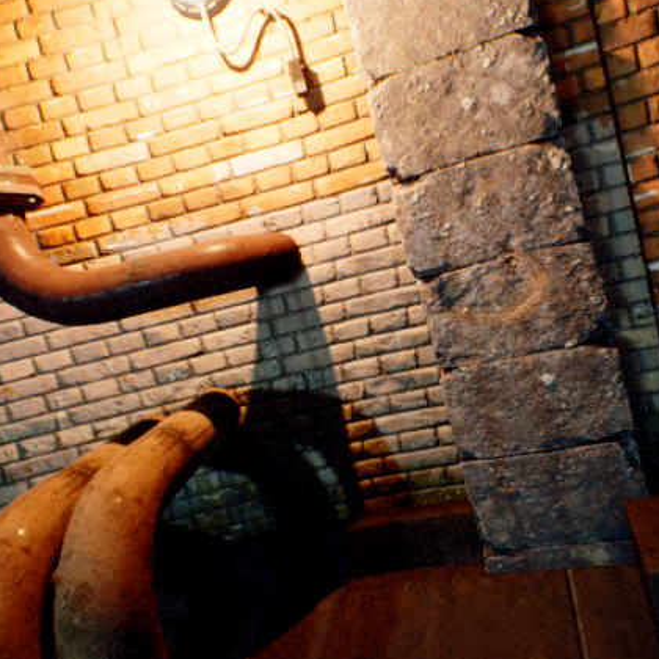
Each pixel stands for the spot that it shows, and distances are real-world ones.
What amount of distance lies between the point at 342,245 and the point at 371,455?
967 millimetres

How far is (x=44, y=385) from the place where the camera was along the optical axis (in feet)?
8.35

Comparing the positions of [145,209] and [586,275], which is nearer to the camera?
[586,275]

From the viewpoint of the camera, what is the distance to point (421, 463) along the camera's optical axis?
7.44 ft

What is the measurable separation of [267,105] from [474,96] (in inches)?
36.4

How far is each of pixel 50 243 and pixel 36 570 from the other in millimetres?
1522

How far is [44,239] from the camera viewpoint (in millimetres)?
2467

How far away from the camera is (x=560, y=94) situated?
1802mm

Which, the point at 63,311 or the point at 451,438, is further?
the point at 451,438

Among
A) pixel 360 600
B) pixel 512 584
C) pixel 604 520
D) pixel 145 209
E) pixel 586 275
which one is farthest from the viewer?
pixel 145 209

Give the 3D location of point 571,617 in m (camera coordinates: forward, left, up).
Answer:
(1.81, -0.90, -1.06)

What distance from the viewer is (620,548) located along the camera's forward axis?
6.05ft

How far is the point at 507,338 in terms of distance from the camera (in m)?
1.86

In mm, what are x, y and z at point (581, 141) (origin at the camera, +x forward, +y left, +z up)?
(1804, -977, 727)

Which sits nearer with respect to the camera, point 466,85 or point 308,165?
point 466,85

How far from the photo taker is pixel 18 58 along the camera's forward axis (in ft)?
7.80

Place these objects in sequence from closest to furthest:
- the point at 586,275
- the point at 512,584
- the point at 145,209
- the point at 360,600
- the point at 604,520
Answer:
the point at 586,275 → the point at 604,520 → the point at 512,584 → the point at 360,600 → the point at 145,209

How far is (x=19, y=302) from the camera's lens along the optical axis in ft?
6.78

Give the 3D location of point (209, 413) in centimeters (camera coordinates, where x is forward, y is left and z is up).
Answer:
(209, 46, -33)

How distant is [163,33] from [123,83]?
11.4 inches

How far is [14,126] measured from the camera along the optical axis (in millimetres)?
2419

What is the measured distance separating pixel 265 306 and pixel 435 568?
1.38 meters

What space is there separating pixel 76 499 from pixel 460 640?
1.45 m
